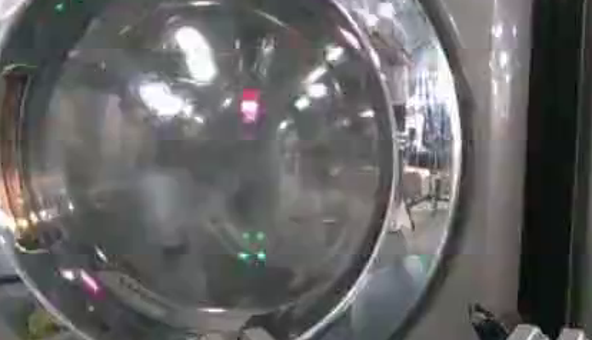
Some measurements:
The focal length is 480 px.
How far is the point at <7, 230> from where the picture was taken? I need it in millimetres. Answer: Looks like 565 mm.
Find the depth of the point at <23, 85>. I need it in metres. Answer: It's about 0.572 m away.
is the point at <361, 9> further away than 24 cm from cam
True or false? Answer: True.
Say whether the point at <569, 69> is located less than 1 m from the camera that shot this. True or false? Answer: True.
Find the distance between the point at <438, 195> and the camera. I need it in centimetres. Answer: About 48.3 cm from the camera.
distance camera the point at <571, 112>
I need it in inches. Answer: Looks like 18.3 in.
